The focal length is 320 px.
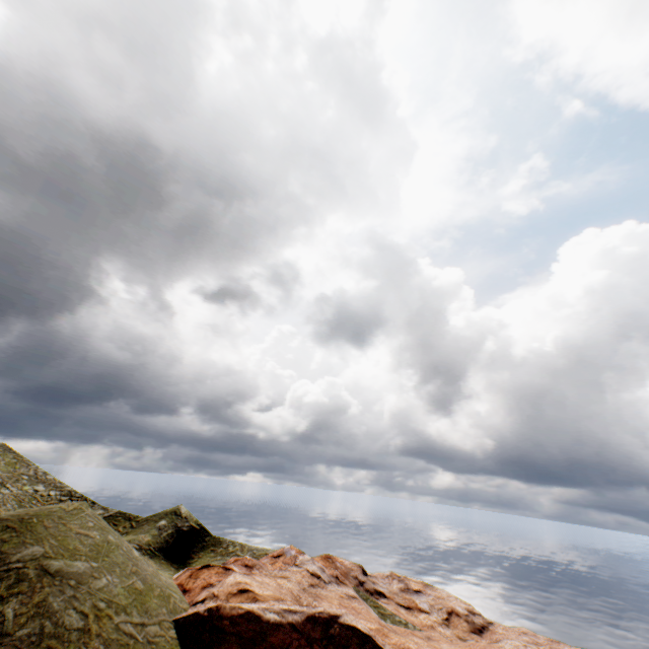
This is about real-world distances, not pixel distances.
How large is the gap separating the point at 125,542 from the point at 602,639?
93.4m

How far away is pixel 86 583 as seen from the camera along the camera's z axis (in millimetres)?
16312

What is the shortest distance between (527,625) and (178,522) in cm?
7556

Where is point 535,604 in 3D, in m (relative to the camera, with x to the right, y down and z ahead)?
(50.94, 67.56, 78.19)

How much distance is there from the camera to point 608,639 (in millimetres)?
64375

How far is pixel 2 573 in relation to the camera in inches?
589

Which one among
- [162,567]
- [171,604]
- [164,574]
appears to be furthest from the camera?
[162,567]

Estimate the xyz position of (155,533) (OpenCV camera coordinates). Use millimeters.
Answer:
(-18178, 22546, 34938)

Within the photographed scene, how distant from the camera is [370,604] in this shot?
1249 inches

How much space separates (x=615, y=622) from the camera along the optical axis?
73.6 m

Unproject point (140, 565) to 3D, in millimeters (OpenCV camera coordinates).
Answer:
(-11698, 15308, 20625)

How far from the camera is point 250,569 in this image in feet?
85.0

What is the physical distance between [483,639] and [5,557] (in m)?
43.0

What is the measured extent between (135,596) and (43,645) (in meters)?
4.97

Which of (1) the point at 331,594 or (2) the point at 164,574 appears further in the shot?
(1) the point at 331,594

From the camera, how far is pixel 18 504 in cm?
3622

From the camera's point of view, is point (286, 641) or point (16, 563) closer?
point (16, 563)

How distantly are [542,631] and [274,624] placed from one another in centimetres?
7779

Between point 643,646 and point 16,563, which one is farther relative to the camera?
point 643,646

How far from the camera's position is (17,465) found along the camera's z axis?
43031 mm

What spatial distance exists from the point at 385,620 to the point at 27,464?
4888cm

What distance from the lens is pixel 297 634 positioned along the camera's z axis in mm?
18625

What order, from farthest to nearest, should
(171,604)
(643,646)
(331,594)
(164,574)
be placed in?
(643,646) → (331,594) → (164,574) → (171,604)
